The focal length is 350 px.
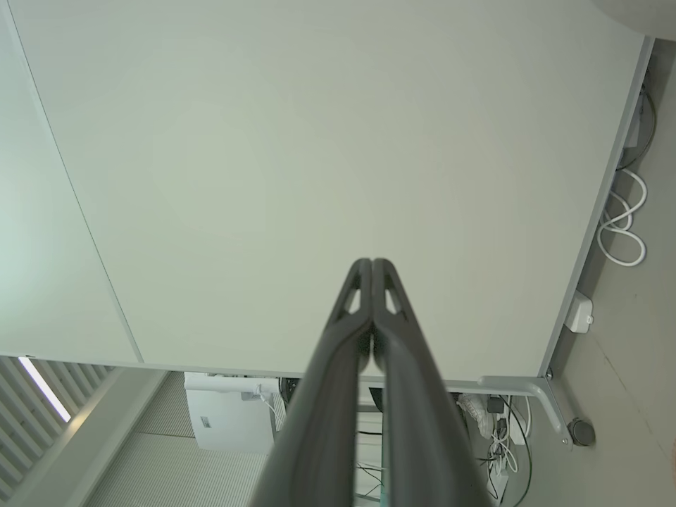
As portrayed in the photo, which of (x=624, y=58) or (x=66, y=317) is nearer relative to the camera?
(x=624, y=58)

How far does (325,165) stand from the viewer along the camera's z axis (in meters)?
0.711

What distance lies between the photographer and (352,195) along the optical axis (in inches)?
28.93

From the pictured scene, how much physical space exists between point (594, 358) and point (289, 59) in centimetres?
95.2

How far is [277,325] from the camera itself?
3.107ft

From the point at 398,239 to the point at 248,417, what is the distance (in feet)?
3.349

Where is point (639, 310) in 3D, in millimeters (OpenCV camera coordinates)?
(611, 116, 631)

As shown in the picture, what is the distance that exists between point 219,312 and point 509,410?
1.135 m

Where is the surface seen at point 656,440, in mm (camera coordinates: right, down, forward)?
(598, 355, 569)

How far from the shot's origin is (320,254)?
81.8 centimetres

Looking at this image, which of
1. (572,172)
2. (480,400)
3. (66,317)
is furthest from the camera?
(480,400)

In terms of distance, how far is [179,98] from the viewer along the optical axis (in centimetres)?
68.1

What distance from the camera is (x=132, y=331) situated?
101.9 centimetres

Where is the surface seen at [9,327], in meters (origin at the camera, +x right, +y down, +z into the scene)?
(-0.954, 0.214, 1.064)

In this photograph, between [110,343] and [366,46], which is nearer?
[366,46]

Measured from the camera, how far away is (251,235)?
2.673 ft

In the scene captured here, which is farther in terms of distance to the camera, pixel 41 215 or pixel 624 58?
pixel 41 215

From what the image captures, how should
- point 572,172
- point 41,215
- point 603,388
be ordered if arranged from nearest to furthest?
1. point 572,172
2. point 603,388
3. point 41,215

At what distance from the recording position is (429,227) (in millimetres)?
748

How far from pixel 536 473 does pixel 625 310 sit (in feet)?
2.427

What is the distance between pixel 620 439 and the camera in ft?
2.202

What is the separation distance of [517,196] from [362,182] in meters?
0.328

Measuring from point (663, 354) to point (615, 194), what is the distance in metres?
0.346
